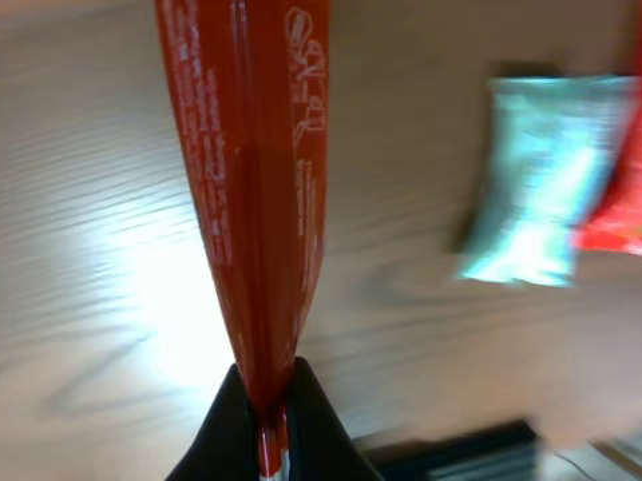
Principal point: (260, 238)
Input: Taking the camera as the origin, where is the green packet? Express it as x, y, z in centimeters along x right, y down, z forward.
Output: (16.3, -6.7, 23.4)
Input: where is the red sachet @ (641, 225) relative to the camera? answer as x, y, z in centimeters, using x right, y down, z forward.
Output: (22.6, -0.8, 25.5)
